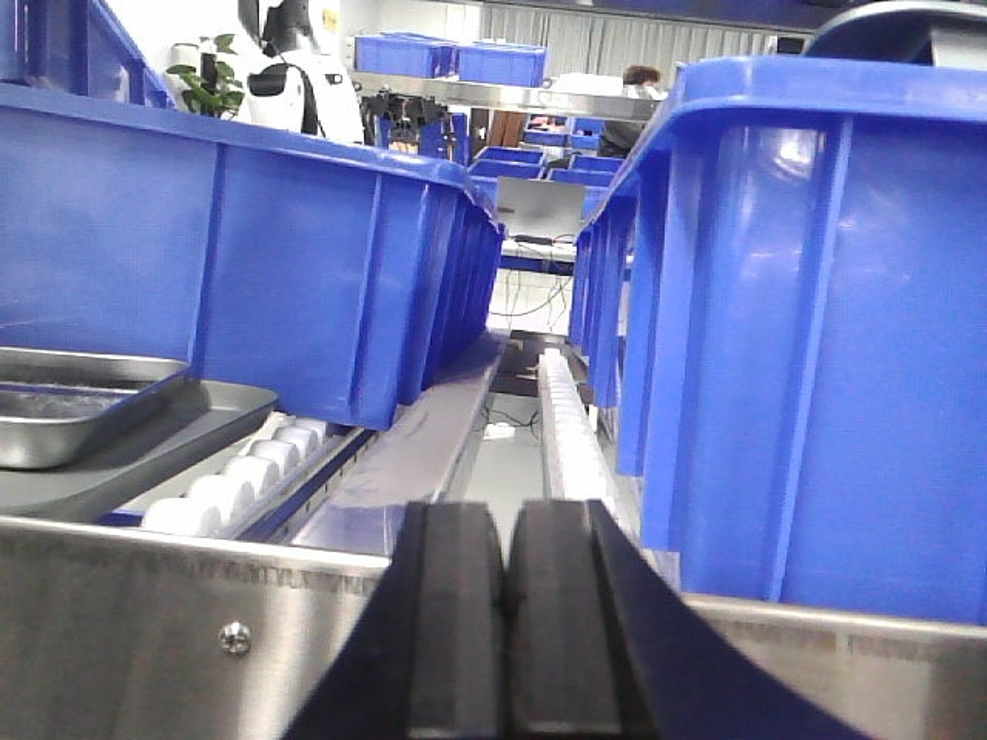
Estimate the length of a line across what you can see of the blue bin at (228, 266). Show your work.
Physical size ≈ 15.7 cm
Endpoints: (208, 376), (255, 126)
Apparent size = sqrt((255 - 208)^2 + (376 - 126)^2) = 254 px
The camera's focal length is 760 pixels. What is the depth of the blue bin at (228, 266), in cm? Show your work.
Depth = focal length * physical size / apparent size = 760 * 15.7 / 254 = 47.0 cm
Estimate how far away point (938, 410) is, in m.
0.225
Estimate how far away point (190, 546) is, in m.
0.211
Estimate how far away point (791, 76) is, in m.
0.208
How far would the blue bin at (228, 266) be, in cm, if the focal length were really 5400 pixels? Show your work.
Depth = focal length * physical size / apparent size = 5400 * 15.7 / 254 = 333.8 cm
